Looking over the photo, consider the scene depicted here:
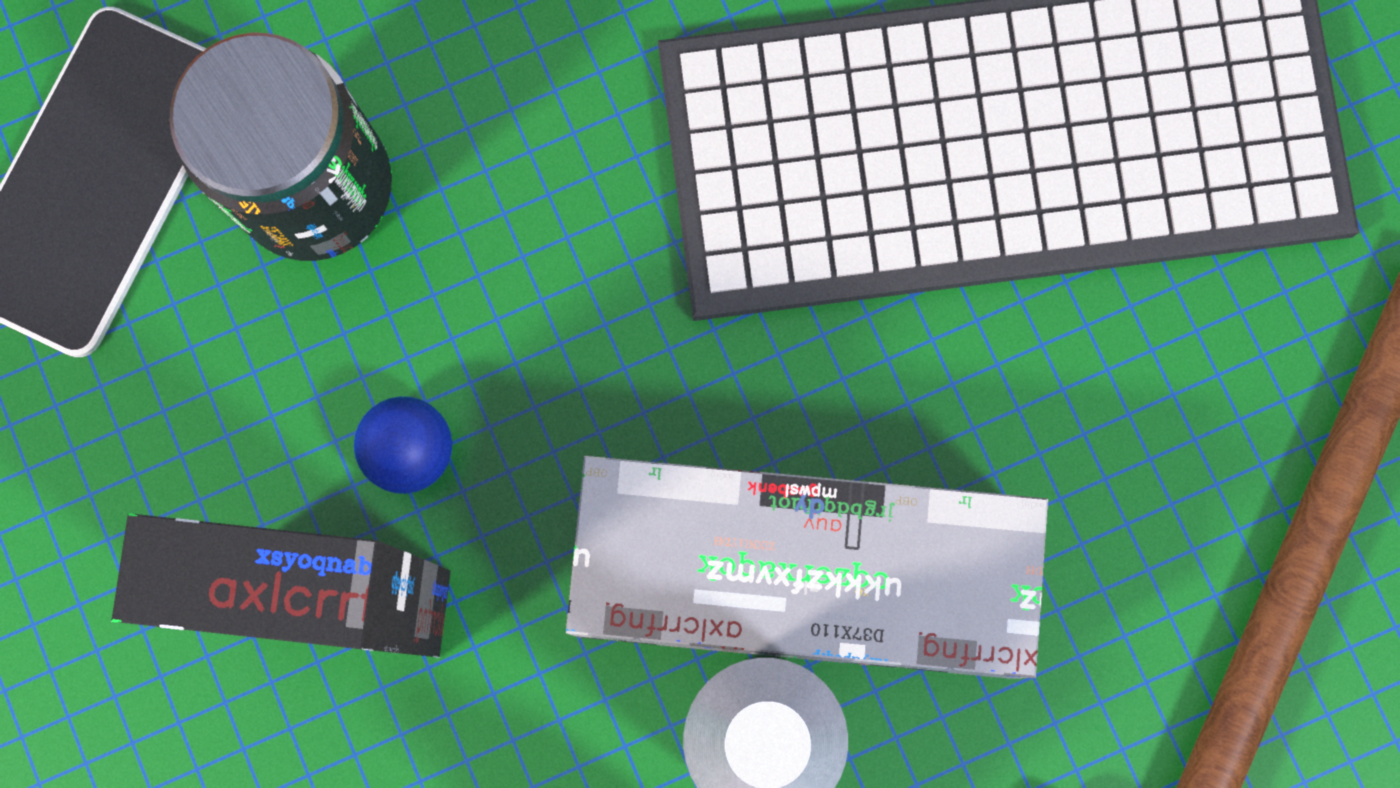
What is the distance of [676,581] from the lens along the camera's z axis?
2.594 feet

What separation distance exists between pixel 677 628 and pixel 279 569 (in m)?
0.175

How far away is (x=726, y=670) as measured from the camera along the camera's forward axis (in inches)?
28.95

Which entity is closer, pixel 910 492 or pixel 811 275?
pixel 910 492

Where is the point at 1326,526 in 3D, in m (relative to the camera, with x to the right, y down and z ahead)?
(0.270, 0.057, 0.837)

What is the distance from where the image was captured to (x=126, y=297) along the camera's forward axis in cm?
88.9

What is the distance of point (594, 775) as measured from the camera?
2.797 ft

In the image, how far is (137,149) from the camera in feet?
2.923

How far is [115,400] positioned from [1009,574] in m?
0.408

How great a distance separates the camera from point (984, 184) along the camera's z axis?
0.872 meters

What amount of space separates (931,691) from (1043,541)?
0.339ft

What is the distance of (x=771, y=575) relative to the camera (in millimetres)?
790

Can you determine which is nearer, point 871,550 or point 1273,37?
point 871,550

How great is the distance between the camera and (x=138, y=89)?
2.937 feet

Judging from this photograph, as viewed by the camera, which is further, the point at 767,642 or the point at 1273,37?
the point at 1273,37

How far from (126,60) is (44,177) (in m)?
0.066

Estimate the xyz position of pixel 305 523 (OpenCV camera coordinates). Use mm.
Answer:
(-177, 58, 872)
